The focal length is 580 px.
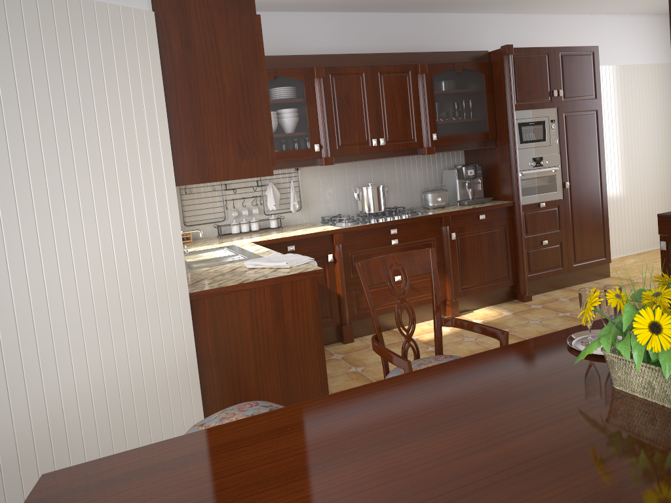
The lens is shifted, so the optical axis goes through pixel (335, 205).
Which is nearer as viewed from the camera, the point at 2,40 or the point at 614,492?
the point at 614,492

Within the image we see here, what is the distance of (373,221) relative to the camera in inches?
164

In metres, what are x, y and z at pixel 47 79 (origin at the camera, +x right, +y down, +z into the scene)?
(-0.94, -0.41, 1.89)

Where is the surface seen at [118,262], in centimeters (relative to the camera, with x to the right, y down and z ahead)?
(-78, 21, 208)

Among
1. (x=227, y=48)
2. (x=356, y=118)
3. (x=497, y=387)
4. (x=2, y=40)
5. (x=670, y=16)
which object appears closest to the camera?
(x=497, y=387)

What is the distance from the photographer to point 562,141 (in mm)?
4841

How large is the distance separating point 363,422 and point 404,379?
0.24m

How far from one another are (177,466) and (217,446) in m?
0.09

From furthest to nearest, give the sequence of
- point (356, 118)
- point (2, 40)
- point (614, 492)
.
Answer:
point (356, 118) > point (2, 40) > point (614, 492)

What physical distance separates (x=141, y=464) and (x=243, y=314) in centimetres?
136

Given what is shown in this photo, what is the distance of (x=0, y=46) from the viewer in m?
1.77

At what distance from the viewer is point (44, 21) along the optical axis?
188cm

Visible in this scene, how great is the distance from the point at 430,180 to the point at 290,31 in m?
1.72

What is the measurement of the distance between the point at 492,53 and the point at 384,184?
1.36 meters

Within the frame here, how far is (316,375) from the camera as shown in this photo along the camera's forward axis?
104 inches

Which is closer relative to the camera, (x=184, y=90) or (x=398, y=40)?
(x=184, y=90)

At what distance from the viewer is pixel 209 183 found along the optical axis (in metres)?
4.24

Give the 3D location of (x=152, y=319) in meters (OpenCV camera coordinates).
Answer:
(-0.69, 0.43, 2.19)

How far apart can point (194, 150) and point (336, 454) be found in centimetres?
160

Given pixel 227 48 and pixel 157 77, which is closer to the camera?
pixel 157 77

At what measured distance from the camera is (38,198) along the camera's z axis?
72.7 inches

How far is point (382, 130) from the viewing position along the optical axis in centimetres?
428

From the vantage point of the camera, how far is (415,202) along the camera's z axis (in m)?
4.96
